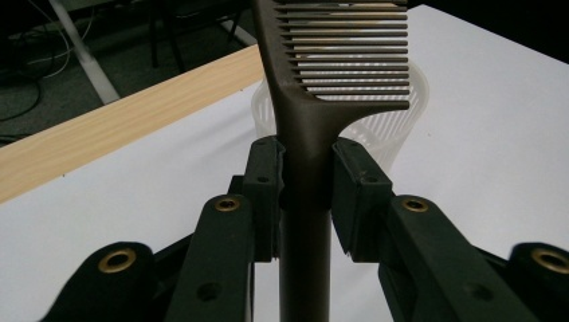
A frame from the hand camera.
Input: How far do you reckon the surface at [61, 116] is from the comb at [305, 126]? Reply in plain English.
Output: 1428 mm
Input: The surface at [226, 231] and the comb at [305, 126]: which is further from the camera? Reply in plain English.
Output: The comb at [305, 126] sits farther back.
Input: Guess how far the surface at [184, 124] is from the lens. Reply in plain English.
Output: 310 mm, roughly.
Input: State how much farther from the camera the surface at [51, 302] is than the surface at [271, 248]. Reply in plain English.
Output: 116 mm behind.
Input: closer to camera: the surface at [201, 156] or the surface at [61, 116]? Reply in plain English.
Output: The surface at [201, 156], by the look of it.
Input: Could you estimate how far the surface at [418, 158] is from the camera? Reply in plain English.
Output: Its depth is about 294 mm.
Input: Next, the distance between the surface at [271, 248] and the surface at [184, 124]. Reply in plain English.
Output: It's about 258 mm.
